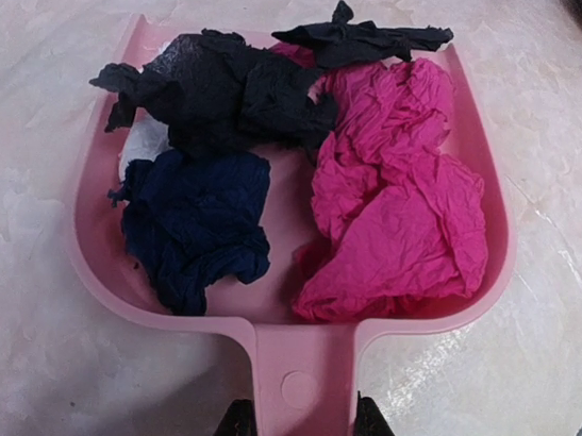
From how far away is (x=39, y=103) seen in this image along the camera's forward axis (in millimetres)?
140

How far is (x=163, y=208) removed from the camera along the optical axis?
102mm

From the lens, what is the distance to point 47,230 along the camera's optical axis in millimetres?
121

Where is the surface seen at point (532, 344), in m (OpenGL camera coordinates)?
(0.096, -0.050, -0.122)

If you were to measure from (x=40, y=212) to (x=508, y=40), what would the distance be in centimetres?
25.5

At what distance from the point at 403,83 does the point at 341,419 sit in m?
0.10

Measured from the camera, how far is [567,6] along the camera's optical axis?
0.703 ft

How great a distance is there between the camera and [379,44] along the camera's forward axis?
0.12 meters

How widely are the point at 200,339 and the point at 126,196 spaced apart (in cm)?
5.1

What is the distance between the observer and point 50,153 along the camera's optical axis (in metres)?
0.13

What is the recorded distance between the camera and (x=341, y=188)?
0.349ft

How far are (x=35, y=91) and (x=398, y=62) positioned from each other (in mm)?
159

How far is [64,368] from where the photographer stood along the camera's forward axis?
106 mm

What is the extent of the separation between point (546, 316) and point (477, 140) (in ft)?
0.26

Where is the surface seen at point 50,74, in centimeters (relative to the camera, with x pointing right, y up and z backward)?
(-11.4, 6.9, -14.5)

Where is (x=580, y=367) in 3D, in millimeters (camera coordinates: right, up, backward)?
(126, -64, -120)

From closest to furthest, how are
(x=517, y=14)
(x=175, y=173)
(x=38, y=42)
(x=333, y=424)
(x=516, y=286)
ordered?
(x=333, y=424)
(x=175, y=173)
(x=516, y=286)
(x=38, y=42)
(x=517, y=14)

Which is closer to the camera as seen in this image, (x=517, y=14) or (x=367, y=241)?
(x=367, y=241)

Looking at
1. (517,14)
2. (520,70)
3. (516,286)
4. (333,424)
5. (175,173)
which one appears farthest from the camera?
(517,14)

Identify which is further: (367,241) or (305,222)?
(305,222)

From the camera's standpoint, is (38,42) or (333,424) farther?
(38,42)

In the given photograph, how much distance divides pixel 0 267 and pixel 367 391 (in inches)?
5.63

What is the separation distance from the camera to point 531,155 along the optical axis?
15.3 cm
